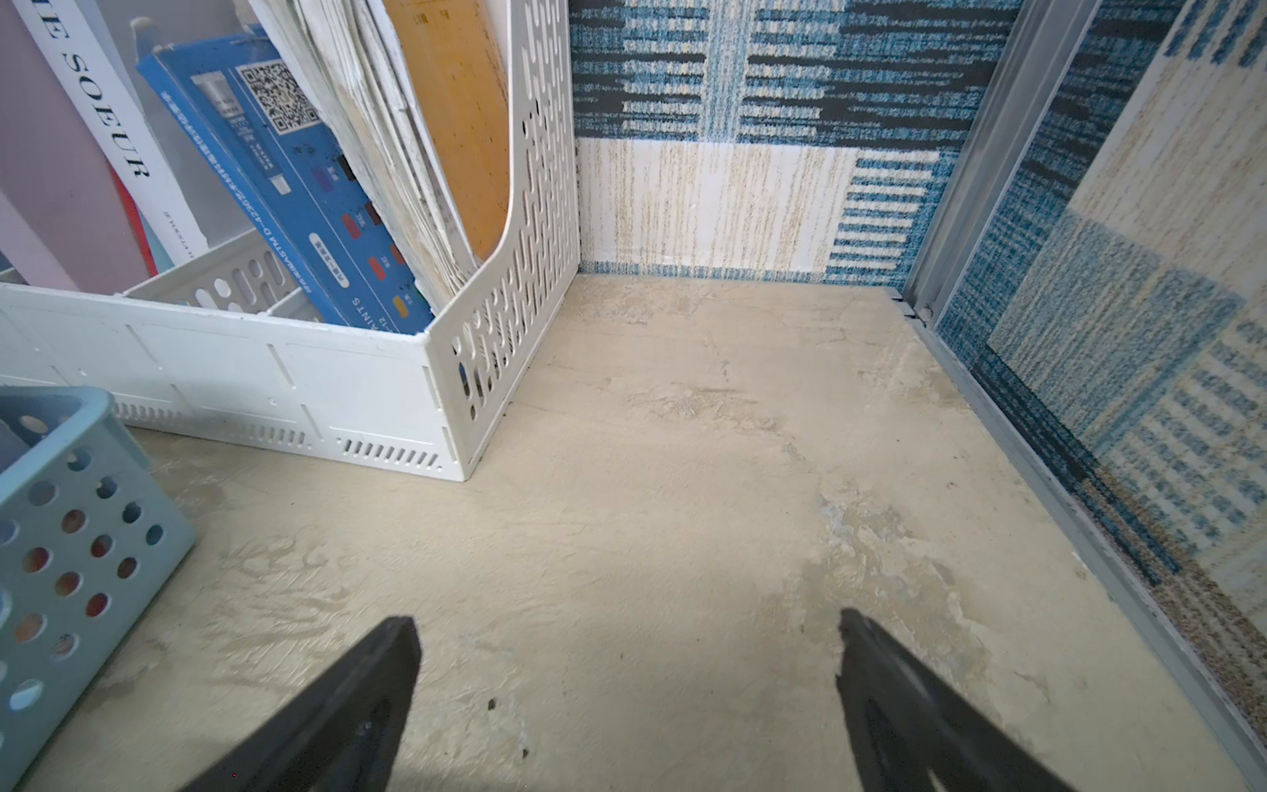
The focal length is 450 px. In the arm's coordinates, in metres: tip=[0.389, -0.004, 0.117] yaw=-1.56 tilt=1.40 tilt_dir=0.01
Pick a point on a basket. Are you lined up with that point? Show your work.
Basket: at (107, 513)
Where the gripper would land, going straight down: below the picture
Gap right in the picture ≈ -0.210 m
Gap up in the picture ≈ 0.068 m
Picture right, in the arm's axes = (cos(yaw), sin(yaw)) = (cos(-1.56), sin(-1.56)) = (0.011, -1.000)
Picture up, in the arm's axes = (-sin(yaw), cos(yaw)) = (1.000, 0.011)
Move = gap right × picture right + gap up × picture up = -0.210 × (0.011, -1.000) + 0.068 × (1.000, 0.011) = (0.066, 0.211) m
Goal = tip + move = (0.389, -0.004) + (0.066, 0.211) = (0.455, 0.207) m
Distance to move = √(0.066² + 0.211²) = 0.221 m
Lined up (within 0.02 m)? 0.221 ≥ 0.02, so no
